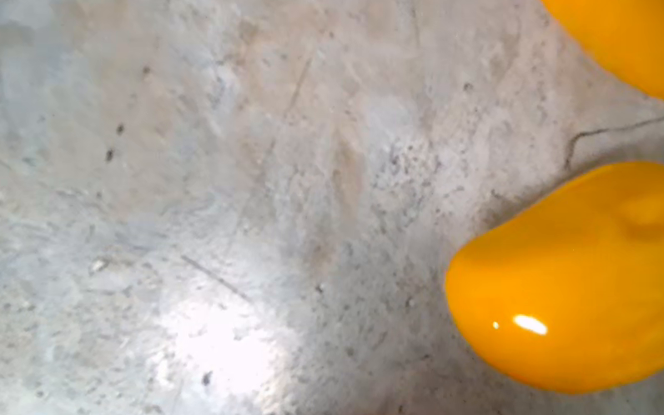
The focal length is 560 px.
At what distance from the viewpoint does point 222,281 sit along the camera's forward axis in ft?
0.317

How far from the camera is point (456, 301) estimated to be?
7.7cm

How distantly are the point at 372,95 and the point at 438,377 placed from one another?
4.5cm

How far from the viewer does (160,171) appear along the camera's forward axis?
96 millimetres

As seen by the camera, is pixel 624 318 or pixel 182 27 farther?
pixel 182 27

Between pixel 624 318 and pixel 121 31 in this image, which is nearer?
pixel 624 318

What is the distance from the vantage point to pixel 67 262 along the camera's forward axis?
0.330 ft

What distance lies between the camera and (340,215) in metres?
0.092

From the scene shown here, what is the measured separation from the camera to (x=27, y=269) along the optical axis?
102mm

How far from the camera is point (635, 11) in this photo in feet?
0.213

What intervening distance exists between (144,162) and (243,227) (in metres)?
0.019

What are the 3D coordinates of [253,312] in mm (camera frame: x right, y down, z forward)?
(-12, 16, 97)

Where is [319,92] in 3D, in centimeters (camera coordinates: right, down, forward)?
(-0.1, -1.7, 8.9)

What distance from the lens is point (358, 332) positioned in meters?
0.094

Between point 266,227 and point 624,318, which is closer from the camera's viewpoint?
point 624,318

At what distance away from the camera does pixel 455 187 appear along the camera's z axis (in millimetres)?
88

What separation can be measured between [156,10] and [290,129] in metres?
0.027

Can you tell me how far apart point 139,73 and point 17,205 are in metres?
0.029

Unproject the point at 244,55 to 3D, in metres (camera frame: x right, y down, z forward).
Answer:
(-0.013, -0.022, 0.091)

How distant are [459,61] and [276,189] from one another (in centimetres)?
3.5
